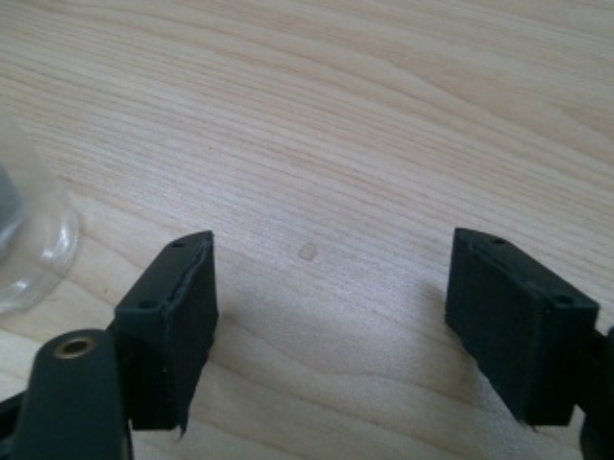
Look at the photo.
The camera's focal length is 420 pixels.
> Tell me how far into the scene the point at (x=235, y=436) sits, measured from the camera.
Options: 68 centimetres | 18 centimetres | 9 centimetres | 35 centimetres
9 centimetres
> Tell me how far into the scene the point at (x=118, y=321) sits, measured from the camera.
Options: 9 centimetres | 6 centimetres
6 centimetres
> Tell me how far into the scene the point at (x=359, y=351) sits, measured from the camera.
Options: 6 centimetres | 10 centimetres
10 centimetres
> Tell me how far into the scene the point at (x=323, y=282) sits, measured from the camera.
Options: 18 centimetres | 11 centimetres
11 centimetres
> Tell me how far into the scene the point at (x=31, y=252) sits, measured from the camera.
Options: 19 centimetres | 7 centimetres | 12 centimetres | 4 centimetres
12 centimetres
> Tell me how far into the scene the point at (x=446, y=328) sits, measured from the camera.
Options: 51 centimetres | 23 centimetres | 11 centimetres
11 centimetres
